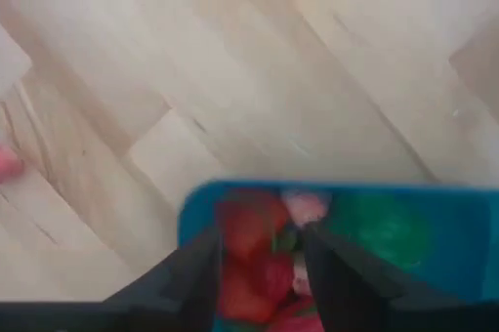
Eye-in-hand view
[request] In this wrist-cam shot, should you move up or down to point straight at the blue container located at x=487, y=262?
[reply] down
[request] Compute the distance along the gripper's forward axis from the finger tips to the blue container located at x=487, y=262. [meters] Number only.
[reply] 0.062
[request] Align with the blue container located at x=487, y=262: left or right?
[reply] right
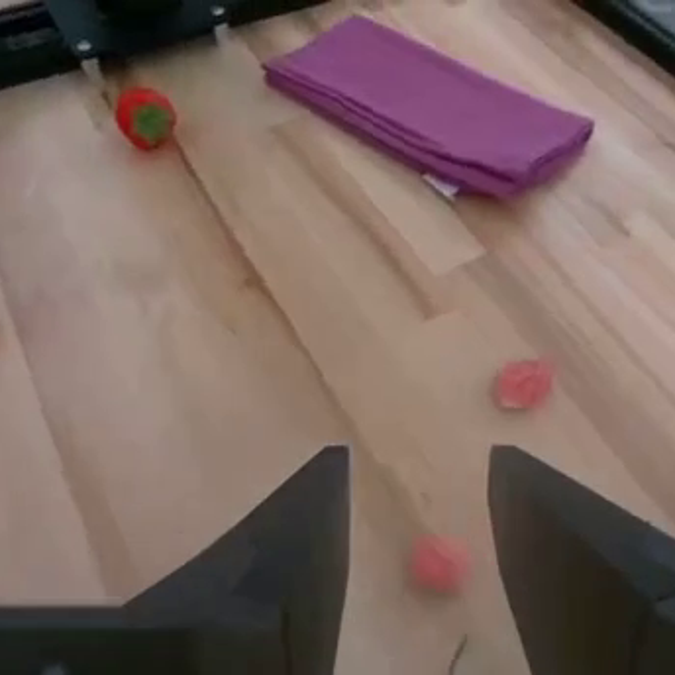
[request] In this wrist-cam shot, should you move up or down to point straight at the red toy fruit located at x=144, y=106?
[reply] up
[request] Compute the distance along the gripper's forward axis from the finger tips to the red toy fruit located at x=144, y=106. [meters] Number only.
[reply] 0.357
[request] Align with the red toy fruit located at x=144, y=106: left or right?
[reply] left
